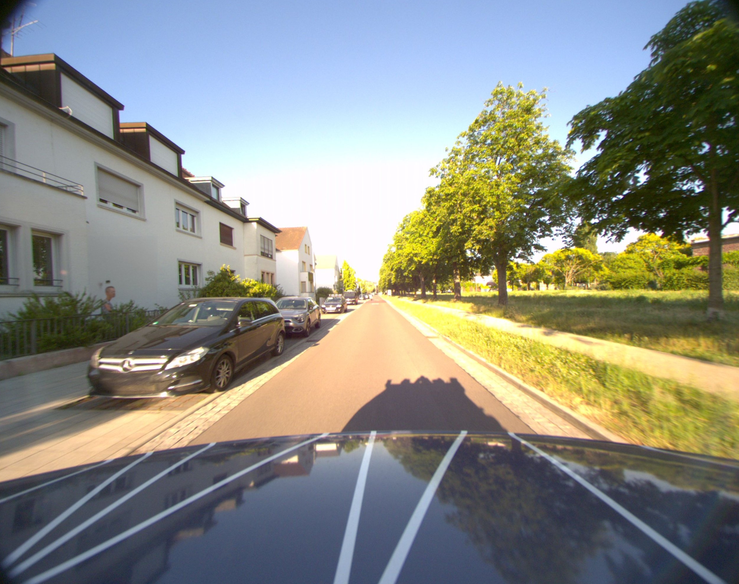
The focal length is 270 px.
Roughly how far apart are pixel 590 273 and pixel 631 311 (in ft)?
196

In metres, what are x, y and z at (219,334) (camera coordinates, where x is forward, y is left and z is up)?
(4.78, 2.68, -0.76)

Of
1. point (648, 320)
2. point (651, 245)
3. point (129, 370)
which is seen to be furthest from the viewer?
point (651, 245)

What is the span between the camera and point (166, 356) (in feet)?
13.0

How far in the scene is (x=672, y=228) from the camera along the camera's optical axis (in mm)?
7776

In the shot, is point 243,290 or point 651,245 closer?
point 243,290

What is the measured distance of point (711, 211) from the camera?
6166mm

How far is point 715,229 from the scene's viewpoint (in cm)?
628

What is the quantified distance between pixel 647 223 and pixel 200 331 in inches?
507

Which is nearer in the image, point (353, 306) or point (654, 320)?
point (654, 320)

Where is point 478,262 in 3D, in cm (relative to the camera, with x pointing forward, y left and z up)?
(2681, -1086, 290)

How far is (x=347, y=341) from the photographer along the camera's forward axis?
9824 mm

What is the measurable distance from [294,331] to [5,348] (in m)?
6.19

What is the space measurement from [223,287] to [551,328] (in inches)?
578

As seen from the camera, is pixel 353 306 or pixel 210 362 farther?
pixel 353 306

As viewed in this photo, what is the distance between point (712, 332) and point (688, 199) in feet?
12.5

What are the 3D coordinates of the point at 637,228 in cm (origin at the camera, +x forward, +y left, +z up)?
(873, -880, 208)

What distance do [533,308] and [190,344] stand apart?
14870mm

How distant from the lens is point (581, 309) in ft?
43.3

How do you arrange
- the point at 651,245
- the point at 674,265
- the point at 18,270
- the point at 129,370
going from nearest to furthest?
the point at 129,370, the point at 18,270, the point at 674,265, the point at 651,245

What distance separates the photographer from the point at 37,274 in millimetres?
8215

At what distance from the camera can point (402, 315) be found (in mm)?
18225

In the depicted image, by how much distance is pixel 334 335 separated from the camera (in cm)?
1127
